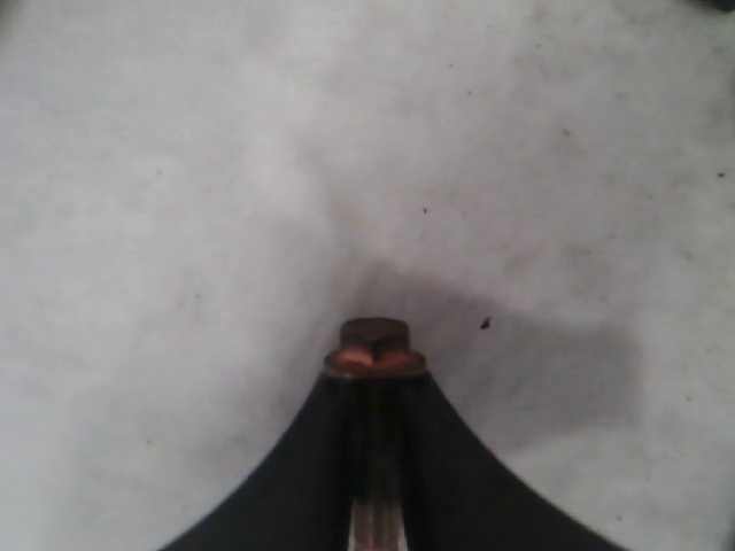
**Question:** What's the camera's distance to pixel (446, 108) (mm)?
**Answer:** 131 millimetres.

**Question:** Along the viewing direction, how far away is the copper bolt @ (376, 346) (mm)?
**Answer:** 109 millimetres.

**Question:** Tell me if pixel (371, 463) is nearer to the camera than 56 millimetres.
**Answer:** No.

